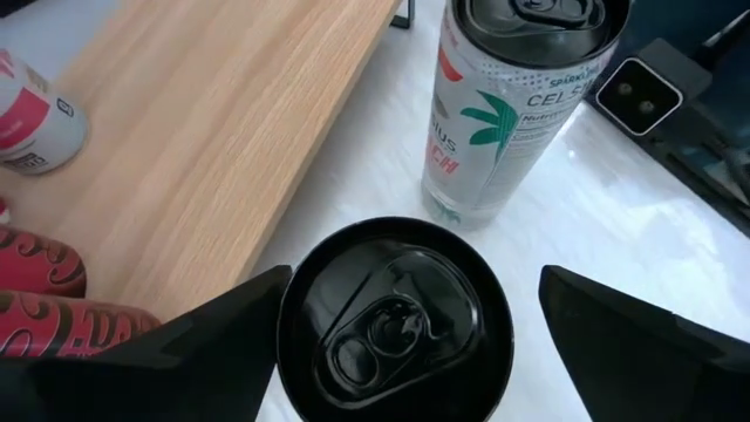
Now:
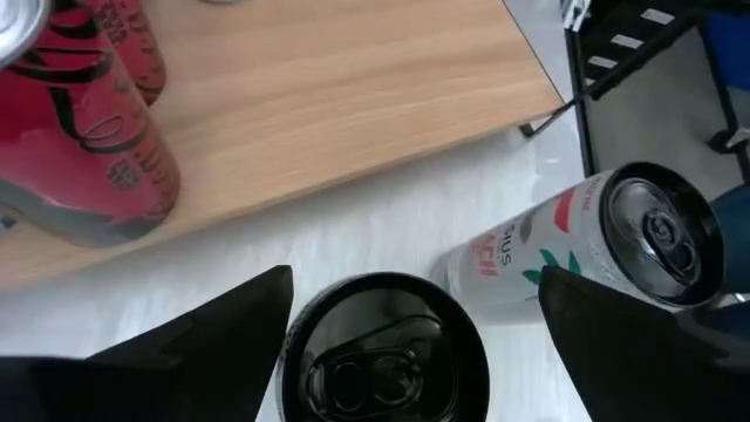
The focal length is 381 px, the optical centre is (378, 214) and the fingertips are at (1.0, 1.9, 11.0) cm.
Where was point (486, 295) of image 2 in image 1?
[470, 187]
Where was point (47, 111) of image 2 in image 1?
out of view
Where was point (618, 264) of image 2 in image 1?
[518, 65]
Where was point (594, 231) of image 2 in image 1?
[476, 55]
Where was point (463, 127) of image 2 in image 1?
[341, 69]
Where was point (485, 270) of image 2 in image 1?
[448, 167]
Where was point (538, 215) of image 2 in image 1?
[437, 85]
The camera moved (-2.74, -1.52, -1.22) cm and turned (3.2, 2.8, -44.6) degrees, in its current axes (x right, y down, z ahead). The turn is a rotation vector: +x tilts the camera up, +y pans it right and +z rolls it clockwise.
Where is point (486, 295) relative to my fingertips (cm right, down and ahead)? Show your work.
Match in image 1: (470, 187)
Lens distortion: small
With the camera's turn undone = (470, 187) rotated by (-3.2, -2.8, 44.6) degrees = (437, 271)
Disparity in x = 437 − 486 = -49 px
Pixels from centre = 437 − 378 = 59 px
Depth = (focal length × move right − pixels from centre × move ahead) / disparity = (381 × (-2.74) − 59 × (-1.22)) / (-49) = (-1043.94 − (-71.98)) / (-49) = -971.96 / (-49) = 19.8 cm
Right of the camera = (x − centre x) × depth / focal length = (486 − 378) × 19.8 / 381 = 5.6 cm
Down from the camera = (y − centre y) × depth / focal length = (295 − 214) × 19.8 / 381 = 4.2 cm
Offset = (right, down, depth) − fingertips = (5.6, 4.2, 19.8) − (1.0, 1.9, 11.0) = (4.6, 2.3, 8.8) cm
Would the fingertips close on that exact spot? no
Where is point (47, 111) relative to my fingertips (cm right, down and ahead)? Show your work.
Match in image 1: out of view, so can't triangulate
Estimated depth ≈ 9.7 cm
Right of the camera ≈ -8.6 cm
Down from the camera ≈ -2.6 cm
Offset = (right, down, depth) − fingertips = (-8.6, -2.6, 9.7) − (1.0, 1.9, 11.0) = (-9.6, -4.5, -1.3) cm
Would the fingertips close on that exact spot? no
